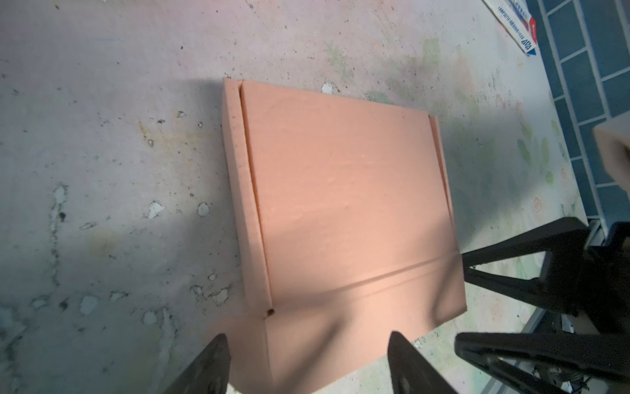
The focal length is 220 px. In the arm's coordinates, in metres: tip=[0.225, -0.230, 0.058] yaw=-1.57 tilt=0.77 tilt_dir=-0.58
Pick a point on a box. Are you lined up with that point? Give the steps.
Box: at (351, 257)
Where the gripper would land if it went straight down: (297, 338)
Offset right in the picture: about 0.031 m
Offset up in the picture: about 0.033 m
Picture right, in the arm's axes = (cos(yaw), sin(yaw)) = (cos(-1.57), sin(-1.57)) = (0.001, -1.000)
Picture up, in the arm's axes = (-sin(yaw), cos(yaw)) = (1.000, 0.001)
Move = offset right * picture right + offset up * picture up = 0.031 * (0.001, -1.000) + 0.033 * (1.000, 0.001) = (0.033, -0.031) m
New position = tip + move = (0.225, -0.230) + (0.033, -0.031) = (0.258, -0.261) m
Distance to move = sqrt(0.033^2 + (-0.031)^2) = 0.045 m
Lined up (within 0.02 m)? 0.045 >= 0.02, so no
